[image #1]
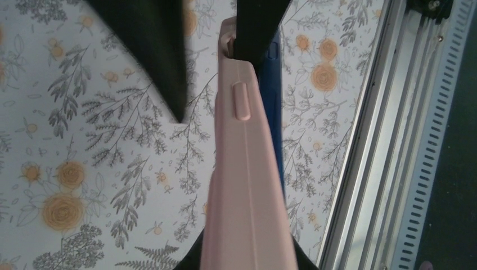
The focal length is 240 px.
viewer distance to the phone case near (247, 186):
4.4 cm.
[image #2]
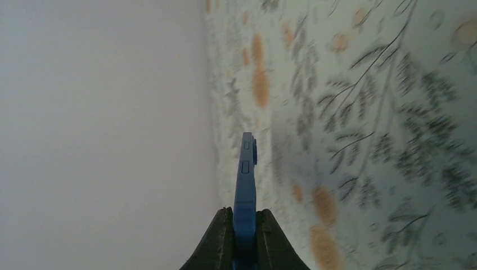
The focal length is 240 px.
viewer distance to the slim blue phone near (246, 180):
10.0 cm.
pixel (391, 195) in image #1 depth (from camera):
34.6 cm.
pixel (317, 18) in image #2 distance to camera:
16.4 cm.
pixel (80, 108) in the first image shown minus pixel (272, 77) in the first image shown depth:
18.8 cm.
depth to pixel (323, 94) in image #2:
17.0 cm.
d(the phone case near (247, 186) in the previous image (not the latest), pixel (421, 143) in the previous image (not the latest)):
41.6 cm.
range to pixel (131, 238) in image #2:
56.4 cm.
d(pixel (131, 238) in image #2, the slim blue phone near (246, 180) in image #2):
57.4 cm.
